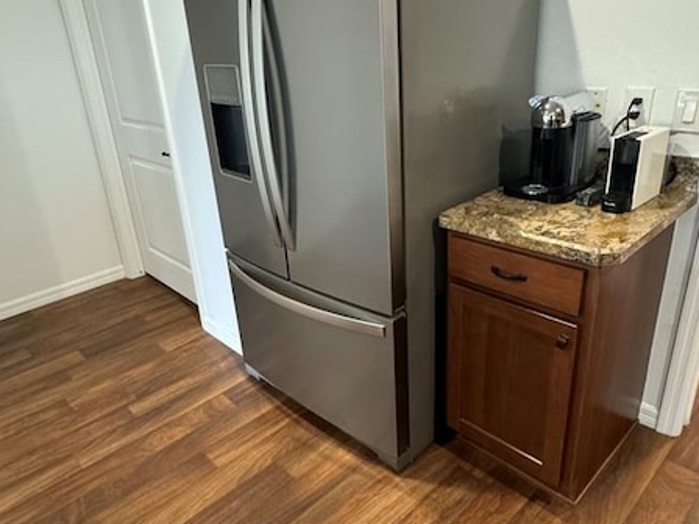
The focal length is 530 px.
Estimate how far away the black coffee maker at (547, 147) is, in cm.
156.8
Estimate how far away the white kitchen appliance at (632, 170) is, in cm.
144.1
